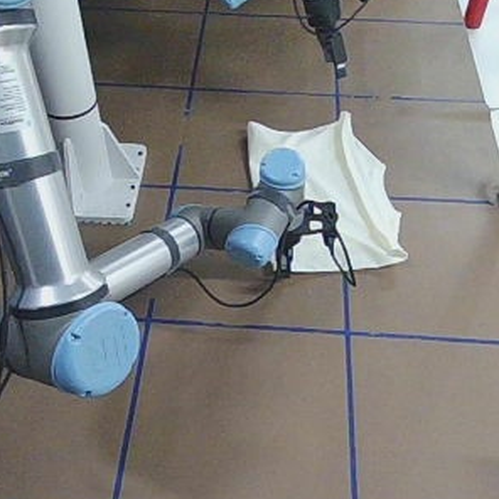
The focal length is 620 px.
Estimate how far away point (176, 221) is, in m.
1.039
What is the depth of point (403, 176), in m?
1.504
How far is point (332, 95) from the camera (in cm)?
170.1
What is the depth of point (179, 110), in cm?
165.2
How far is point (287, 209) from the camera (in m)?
1.015
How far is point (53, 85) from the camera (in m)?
1.205
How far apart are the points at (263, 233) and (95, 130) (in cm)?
55.6
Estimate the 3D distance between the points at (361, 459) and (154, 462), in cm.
36.0
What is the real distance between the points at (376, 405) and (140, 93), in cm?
109.7
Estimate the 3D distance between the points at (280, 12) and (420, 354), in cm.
130.6
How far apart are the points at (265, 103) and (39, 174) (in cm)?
117.0
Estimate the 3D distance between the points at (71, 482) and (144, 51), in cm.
131.9
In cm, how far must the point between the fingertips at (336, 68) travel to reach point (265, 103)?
30.5
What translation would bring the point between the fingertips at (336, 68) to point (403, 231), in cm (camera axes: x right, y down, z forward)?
14.6, 37.6, -2.5
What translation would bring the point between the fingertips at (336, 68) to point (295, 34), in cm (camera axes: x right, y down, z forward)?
-4.6, -29.9, 44.9
